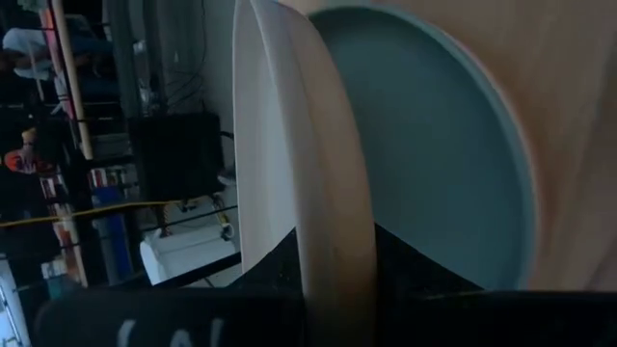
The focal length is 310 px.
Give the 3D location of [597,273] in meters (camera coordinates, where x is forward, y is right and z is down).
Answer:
(0.148, 0.137, 0.046)

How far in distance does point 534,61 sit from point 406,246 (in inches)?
5.26

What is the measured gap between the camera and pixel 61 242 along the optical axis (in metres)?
2.95

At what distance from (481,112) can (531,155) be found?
1.27 inches

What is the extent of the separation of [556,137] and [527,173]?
2.2cm

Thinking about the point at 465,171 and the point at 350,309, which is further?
the point at 465,171

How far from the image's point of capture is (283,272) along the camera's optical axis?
0.215ft

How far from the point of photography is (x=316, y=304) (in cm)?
6.4

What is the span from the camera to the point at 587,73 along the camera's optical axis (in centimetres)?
13.9

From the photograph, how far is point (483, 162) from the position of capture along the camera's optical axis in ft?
0.52

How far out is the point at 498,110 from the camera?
15.3 centimetres

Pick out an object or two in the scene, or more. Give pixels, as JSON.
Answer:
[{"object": "pale teal plate", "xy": [434, 154]}]

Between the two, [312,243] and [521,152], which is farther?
[521,152]

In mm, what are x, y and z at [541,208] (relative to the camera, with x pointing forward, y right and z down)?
(158, 118, 16)

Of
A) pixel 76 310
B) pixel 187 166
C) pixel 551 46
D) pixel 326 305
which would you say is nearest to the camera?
pixel 76 310

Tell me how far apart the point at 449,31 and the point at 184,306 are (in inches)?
7.38

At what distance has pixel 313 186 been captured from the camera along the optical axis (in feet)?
0.22

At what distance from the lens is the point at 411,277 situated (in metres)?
0.06
